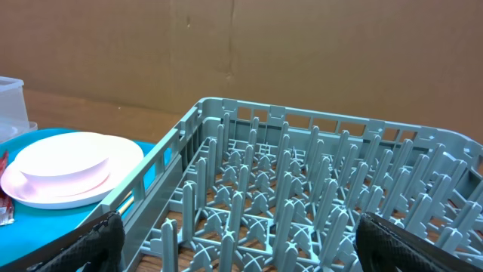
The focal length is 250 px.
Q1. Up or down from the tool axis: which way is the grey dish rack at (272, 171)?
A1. Down

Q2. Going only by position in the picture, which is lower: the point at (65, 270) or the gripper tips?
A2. The point at (65, 270)

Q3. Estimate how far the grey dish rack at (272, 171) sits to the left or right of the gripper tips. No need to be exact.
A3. 6 centimetres right

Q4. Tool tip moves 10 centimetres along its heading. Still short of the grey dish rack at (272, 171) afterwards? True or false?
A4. True

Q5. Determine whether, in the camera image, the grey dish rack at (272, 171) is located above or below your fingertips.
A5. Above

